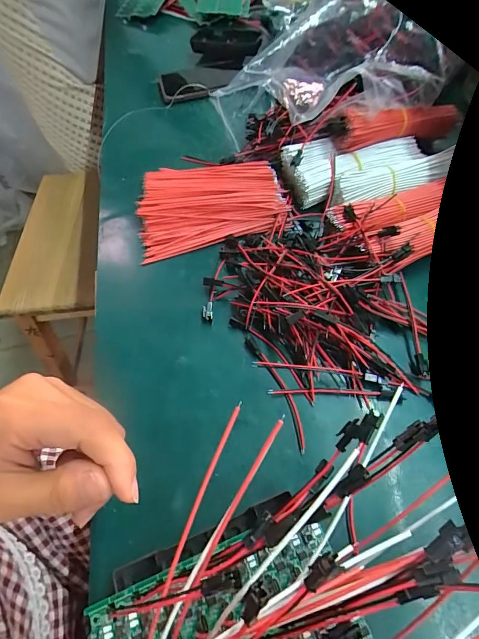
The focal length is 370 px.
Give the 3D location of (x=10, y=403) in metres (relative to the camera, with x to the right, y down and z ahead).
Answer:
(-0.107, 0.039, 0.175)

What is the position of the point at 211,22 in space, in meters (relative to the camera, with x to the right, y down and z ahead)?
(-0.045, -0.483, 0.607)

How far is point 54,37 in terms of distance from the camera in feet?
2.268

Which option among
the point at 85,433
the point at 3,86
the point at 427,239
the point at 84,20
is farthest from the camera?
the point at 3,86

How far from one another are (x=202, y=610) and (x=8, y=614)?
16.2cm

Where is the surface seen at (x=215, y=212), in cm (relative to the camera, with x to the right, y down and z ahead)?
(-2.5, -10.9, 38.3)

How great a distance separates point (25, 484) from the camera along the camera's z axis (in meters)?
0.174

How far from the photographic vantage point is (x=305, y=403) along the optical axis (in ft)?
0.950

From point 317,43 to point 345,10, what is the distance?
0.039 m

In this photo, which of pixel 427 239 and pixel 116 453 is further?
pixel 427 239

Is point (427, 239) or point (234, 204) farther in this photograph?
point (234, 204)

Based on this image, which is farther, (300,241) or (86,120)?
(86,120)

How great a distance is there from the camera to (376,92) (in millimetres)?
353

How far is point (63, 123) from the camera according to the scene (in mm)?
783

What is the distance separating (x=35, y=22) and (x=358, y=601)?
2.987ft

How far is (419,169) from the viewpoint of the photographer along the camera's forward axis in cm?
37.8

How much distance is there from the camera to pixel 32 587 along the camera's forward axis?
11.53 inches

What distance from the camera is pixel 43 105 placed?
0.756 m

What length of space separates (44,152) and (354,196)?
1.227 m

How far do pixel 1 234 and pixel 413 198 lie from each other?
4.802 ft

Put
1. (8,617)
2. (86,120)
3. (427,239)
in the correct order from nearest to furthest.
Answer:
(8,617) < (427,239) < (86,120)

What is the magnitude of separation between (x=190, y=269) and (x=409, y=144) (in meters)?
0.271

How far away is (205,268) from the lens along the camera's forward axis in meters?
0.364
